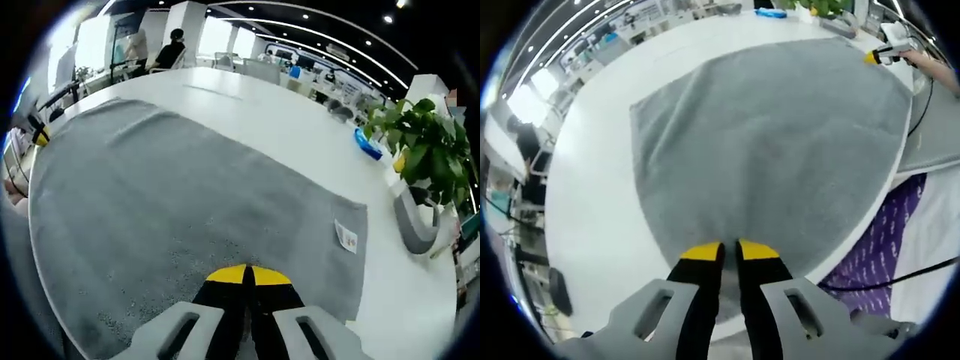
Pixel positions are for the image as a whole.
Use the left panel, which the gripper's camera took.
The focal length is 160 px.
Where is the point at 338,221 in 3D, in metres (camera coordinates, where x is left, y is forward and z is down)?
(-0.120, 0.178, 0.039)

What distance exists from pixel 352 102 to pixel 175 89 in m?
2.82

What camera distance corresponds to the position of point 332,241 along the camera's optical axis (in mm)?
155

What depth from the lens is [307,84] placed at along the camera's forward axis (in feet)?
7.26

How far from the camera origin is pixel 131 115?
23.9 cm

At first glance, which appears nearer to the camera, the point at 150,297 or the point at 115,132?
the point at 150,297

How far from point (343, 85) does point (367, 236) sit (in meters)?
5.49

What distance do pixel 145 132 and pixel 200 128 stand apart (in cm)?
9.4

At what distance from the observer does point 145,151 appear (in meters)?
0.18

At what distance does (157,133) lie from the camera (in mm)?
212

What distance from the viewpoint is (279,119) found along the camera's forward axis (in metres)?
0.35

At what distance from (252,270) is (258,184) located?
107 mm

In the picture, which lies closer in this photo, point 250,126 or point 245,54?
point 250,126

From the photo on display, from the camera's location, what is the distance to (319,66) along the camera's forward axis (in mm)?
3566

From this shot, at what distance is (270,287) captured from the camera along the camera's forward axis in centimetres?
7.8

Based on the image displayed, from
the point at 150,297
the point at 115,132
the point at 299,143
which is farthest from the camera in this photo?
the point at 299,143

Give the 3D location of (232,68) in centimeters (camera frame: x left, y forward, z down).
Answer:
(23.9, 219.3, -216.4)
